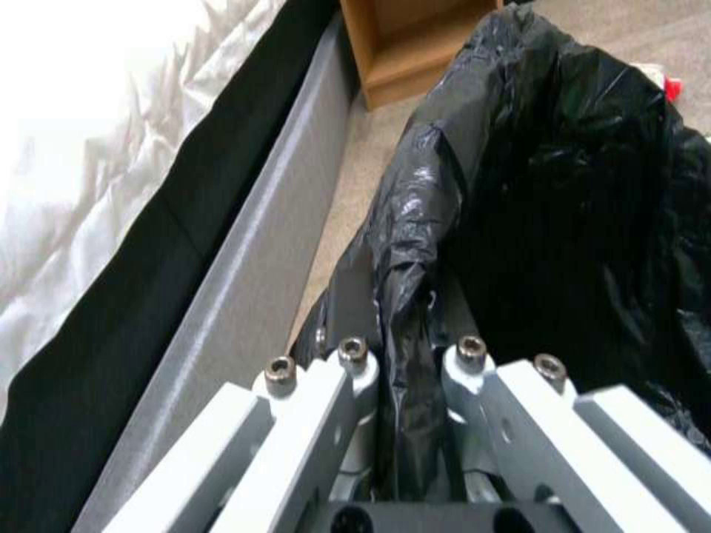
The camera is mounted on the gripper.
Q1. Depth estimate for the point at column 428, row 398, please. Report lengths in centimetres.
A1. approximately 9.2 centimetres

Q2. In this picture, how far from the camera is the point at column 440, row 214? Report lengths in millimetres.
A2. approximately 112 millimetres

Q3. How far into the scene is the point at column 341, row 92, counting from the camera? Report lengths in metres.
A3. approximately 1.026 metres

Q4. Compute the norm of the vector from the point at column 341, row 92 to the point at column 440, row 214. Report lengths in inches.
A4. approximately 38.7 inches

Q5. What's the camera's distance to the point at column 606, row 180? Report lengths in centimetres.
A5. approximately 16.8 centimetres

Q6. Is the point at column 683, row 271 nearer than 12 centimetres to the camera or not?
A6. no

